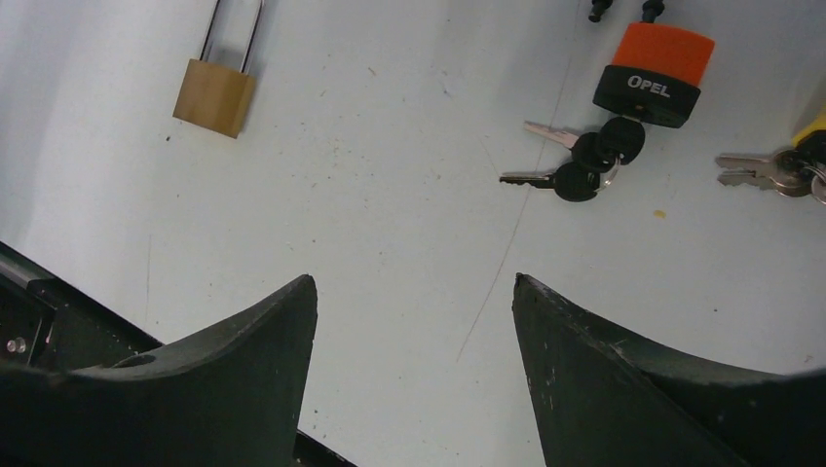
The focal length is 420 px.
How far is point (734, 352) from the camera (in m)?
0.209
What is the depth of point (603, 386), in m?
0.078
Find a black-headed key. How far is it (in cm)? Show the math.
Location: (620, 140)
Edges: (613, 162), (627, 118)
Apparent size = √((627 − 613)² + (162 − 118)²) = 46 px
Actual size ≈ 2.3 cm
Distance = focal length × actual size ÷ apparent size = 420 × 2.3 ÷ 46 = 21.0 cm
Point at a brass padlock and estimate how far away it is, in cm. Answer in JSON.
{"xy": [216, 88], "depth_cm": 29.2}
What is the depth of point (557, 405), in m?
0.103
